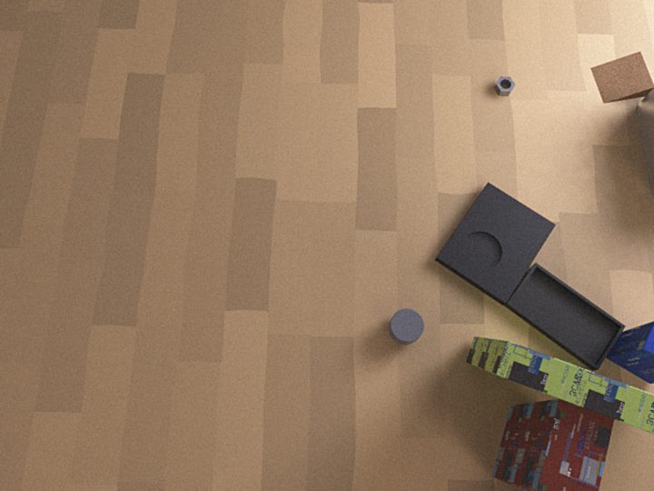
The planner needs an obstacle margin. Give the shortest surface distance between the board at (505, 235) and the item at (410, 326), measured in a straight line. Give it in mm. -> 62
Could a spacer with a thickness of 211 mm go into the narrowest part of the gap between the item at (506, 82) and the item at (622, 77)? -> no
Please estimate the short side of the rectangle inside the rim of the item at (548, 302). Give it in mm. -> 48
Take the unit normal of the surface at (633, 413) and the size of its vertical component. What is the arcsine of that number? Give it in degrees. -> 79
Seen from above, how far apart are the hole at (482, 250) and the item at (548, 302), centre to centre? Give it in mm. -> 103
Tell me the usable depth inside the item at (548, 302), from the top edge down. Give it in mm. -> 8
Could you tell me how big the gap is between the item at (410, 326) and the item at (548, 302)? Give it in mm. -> 89
